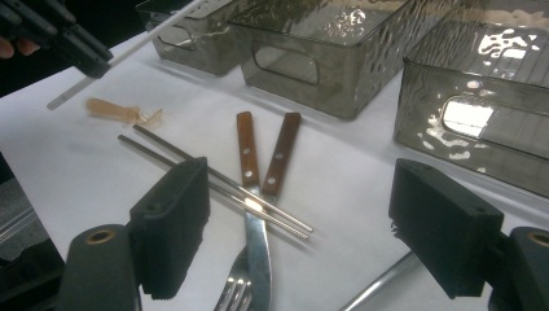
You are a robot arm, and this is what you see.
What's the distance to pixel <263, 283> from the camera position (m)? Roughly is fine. Around 0.17 metres.
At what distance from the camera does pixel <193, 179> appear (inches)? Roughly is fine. About 3 inches.
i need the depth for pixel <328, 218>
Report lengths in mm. It's about 204 millimetres away.
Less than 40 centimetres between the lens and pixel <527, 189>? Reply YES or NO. YES.
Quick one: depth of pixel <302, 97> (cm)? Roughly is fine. I'd estimate 29 centimetres.
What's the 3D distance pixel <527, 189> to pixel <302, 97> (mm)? Roughly 194 millimetres.
